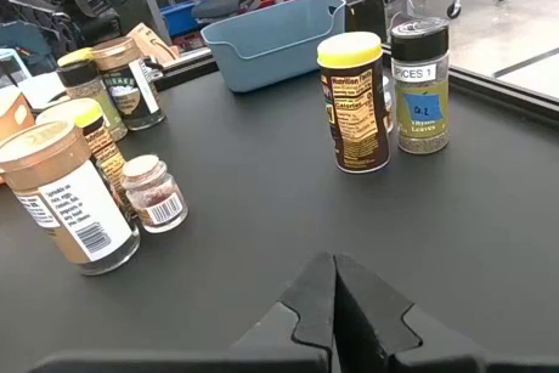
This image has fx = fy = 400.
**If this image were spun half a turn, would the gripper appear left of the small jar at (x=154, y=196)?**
Yes

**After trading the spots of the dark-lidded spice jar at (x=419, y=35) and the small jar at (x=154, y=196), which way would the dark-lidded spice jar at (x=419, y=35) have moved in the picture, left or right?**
Left

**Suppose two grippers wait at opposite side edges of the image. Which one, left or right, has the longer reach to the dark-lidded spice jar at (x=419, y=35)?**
Left

